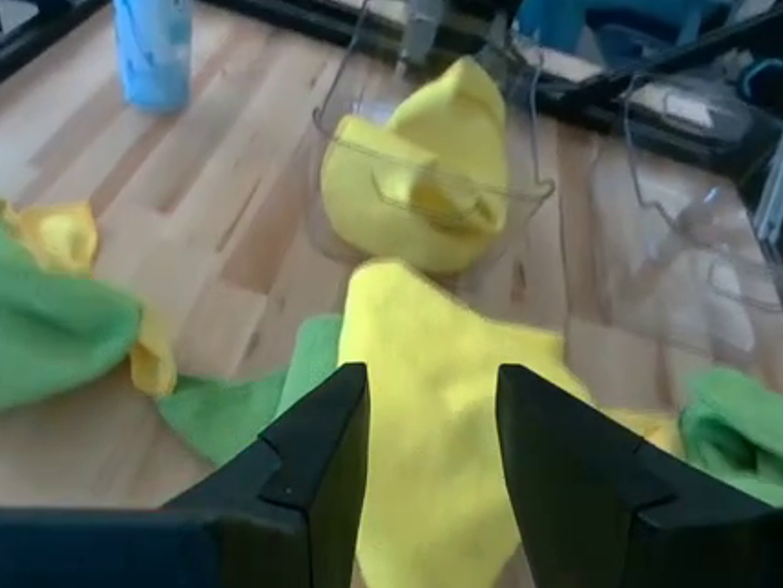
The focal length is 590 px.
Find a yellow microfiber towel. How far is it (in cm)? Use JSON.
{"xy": [440, 535], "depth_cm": 28.3}
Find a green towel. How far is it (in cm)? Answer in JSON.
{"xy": [780, 451], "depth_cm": 32.7}
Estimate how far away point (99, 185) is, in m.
0.441
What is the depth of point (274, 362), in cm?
37.9
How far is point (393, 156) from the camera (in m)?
0.398
